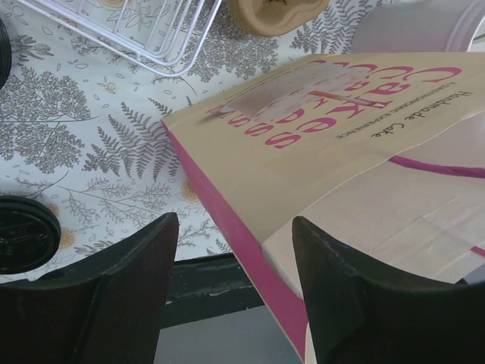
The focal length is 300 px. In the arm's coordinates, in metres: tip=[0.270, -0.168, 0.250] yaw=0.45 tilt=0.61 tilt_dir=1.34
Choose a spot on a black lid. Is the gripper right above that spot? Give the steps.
Black lid: pixel (29, 227)
Going straight down, the gripper lands at: (156, 125)
Offset right in the picture ≈ -0.146 m
Offset up in the picture ≈ -0.091 m
Picture right, in the arm's axes = (cos(yaw), sin(yaw)) = (cos(0.45), sin(0.45)) = (0.900, 0.435)
Picture up, in the arm's axes = (-sin(yaw), cos(yaw)) = (-0.435, 0.900)
Move = offset right × picture right + offset up × picture up = -0.146 × (0.900, 0.435) + (-0.091) × (-0.435, 0.900) = (-0.092, -0.145) m
Target = tip + move = (0.270, -0.168) + (-0.092, -0.145) = (0.178, -0.313) m
Distance to move = √((-0.092)² + (-0.145)²) = 0.172 m
Lined up (within 0.02 m)? 0.172 ≥ 0.02, so no
